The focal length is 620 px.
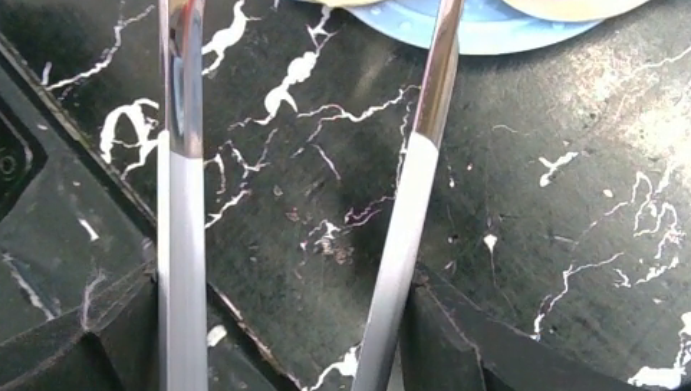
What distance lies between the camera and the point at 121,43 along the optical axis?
0.867 ft

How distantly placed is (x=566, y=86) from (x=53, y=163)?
22.1 cm

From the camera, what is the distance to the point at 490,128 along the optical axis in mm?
228

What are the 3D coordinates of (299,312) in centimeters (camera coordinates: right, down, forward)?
(-1.9, 4.7, 25.1)

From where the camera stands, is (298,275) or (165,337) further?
(298,275)

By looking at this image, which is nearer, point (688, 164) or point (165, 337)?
point (165, 337)

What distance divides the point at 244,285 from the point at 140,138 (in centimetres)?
7.8

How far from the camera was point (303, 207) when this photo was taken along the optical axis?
0.248 meters

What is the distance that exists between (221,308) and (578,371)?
200mm

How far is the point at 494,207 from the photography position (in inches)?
9.01

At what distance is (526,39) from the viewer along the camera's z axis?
20.9cm

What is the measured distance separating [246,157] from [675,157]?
0.156 metres

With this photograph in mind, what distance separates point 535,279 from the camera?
0.745ft

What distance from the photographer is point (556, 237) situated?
22.4 cm

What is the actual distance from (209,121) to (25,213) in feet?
0.349

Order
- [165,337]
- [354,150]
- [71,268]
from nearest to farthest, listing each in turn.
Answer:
[165,337] < [354,150] < [71,268]

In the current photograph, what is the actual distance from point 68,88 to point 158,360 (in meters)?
0.191

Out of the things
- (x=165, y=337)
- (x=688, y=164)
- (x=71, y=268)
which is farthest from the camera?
(x=71, y=268)

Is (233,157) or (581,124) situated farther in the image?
(233,157)

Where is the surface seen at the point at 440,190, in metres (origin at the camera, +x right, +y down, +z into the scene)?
(0.035, -0.002, 0.234)

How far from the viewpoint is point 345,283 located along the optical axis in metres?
0.245

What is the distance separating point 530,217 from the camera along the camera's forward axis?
226mm

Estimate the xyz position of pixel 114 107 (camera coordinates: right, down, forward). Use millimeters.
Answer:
(-101, -38, 267)
